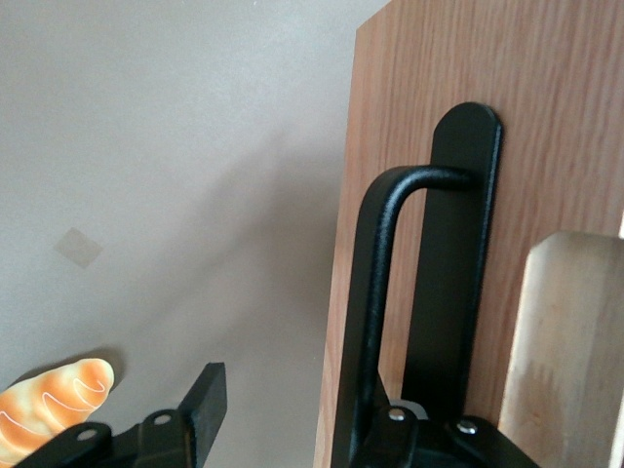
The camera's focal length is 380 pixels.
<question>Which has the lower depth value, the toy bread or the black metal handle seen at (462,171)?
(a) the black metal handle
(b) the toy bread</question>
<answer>a</answer>
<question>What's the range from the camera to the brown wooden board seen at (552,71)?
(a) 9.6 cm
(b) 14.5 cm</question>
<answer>a</answer>
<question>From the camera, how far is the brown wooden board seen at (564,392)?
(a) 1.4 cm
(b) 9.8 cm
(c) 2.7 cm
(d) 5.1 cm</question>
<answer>b</answer>
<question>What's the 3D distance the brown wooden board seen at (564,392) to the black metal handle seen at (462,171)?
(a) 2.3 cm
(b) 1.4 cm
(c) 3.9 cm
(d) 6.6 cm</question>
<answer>d</answer>
